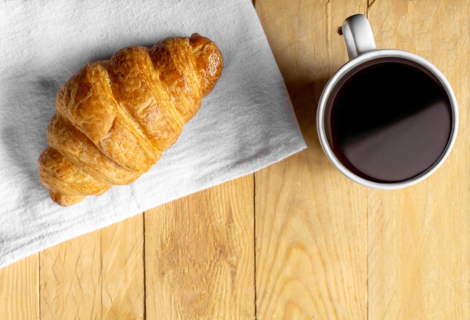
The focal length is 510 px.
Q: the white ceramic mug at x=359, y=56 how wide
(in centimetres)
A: 8.1 centimetres.
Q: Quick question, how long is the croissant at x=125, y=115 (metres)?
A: 0.139 metres.
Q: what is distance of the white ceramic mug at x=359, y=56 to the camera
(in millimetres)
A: 314 millimetres.
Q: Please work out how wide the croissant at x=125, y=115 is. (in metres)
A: 0.074 metres.
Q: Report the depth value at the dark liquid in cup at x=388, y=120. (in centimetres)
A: 32.4 centimetres.
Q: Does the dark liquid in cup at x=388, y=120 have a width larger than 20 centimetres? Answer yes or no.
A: No.
